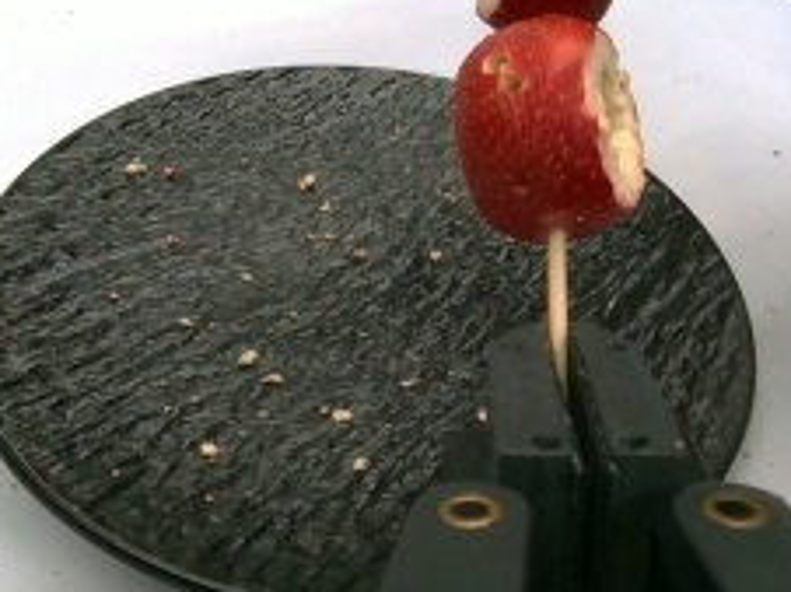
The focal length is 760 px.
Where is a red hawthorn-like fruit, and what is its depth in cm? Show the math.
Pixel: (544, 99)
Edges: (529, 22), (564, 229)
Apparent size = √((564 − 529)² + (229 − 22)²) = 210 px
Actual size ≈ 2.5 cm
Depth = focal length × actual size / apparent size = 760 × 2.5 / 210 = 9.0 cm
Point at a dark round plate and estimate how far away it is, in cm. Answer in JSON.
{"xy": [292, 243], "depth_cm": 22.8}
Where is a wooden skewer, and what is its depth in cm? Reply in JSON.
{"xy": [558, 359], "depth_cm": 9.9}
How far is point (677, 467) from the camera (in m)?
0.08
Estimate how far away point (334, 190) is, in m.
0.25
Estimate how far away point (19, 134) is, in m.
0.26
